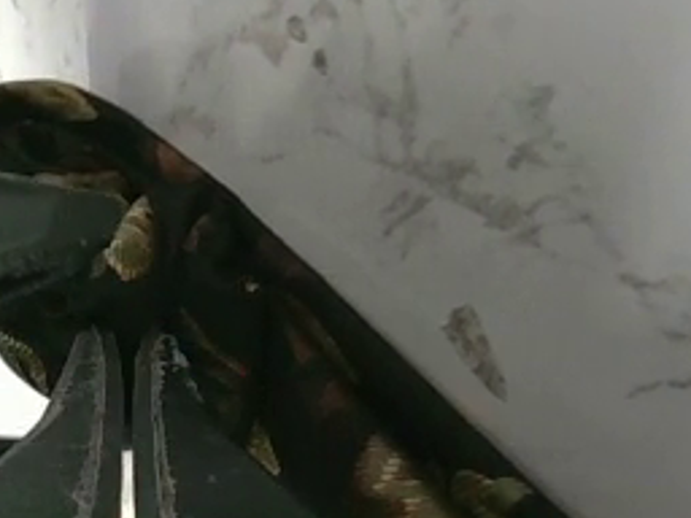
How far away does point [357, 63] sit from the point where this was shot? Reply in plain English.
In camera coordinates, point [357, 63] has a depth of 12.3 centimeters.
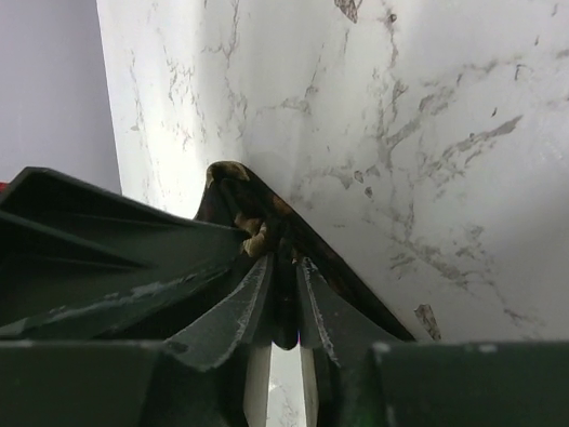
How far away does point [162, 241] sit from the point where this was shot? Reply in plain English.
In camera coordinates, point [162, 241] has a depth of 14.3 centimeters.
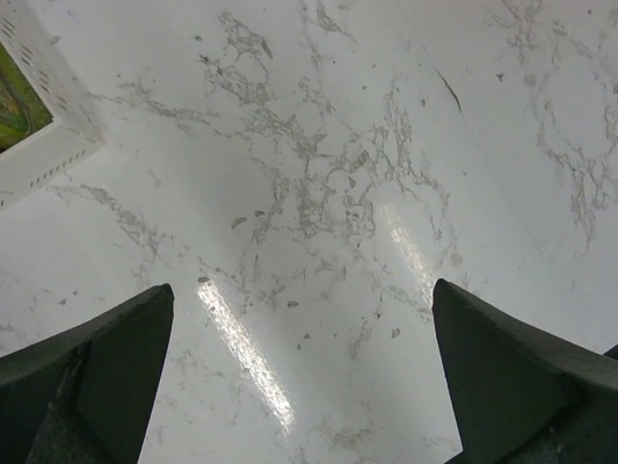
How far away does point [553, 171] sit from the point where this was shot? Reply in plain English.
In camera coordinates, point [553, 171] has a depth of 45.9 centimeters.
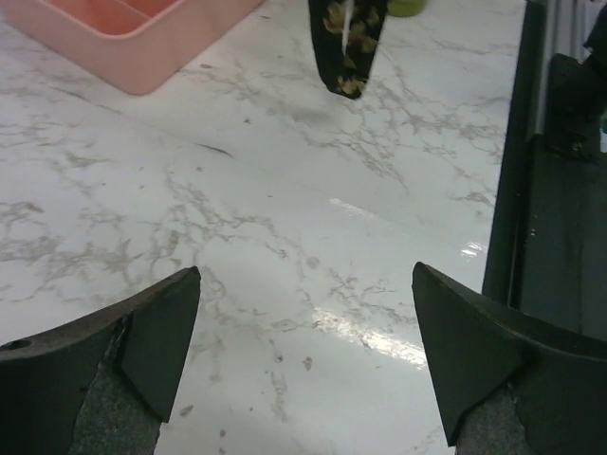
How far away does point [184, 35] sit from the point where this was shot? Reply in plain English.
In camera coordinates, point [184, 35] has a depth of 41.7 centimeters.
